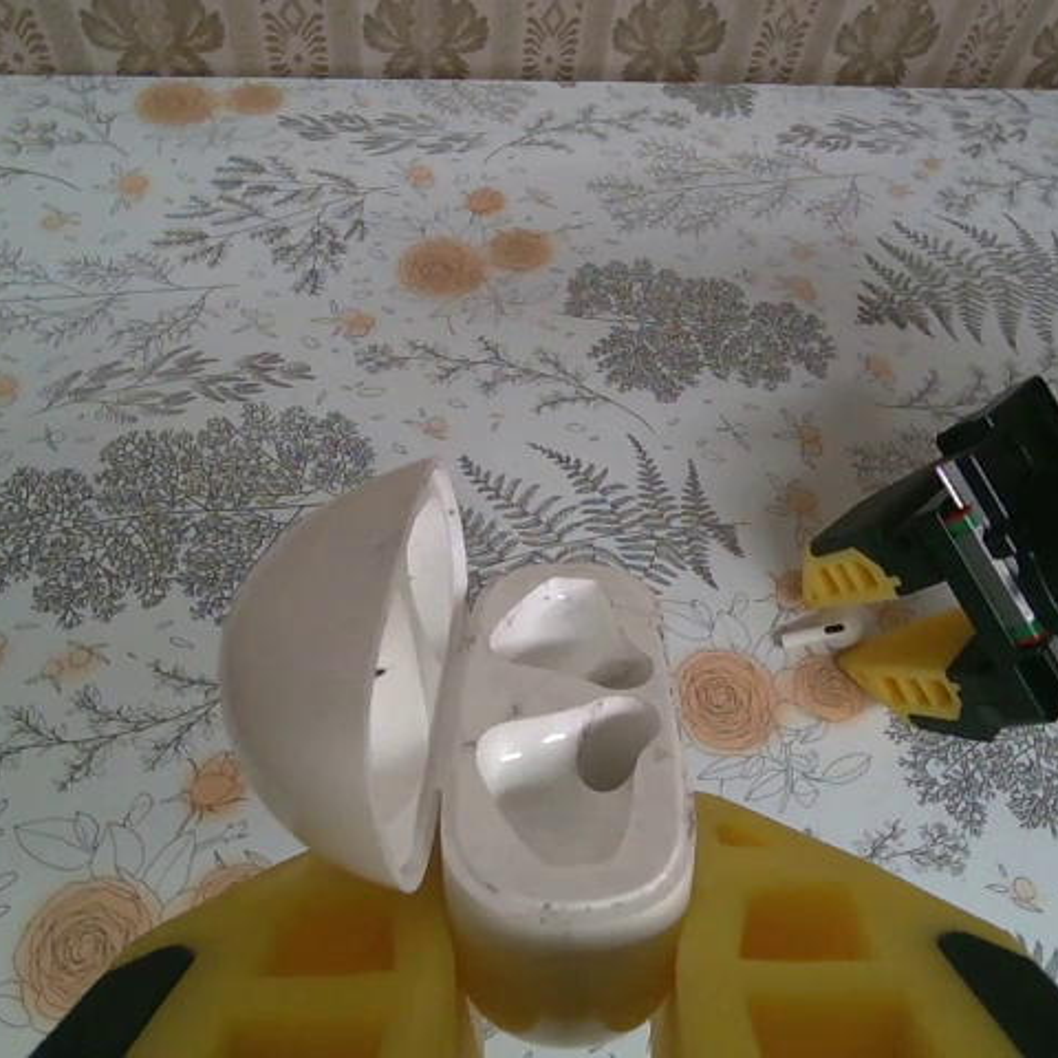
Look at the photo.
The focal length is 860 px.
The span of the charging case near <391, 715> from edge to edge is four centimetres.
The camera sees the charging case near <391, 715> at a depth of six centimetres.
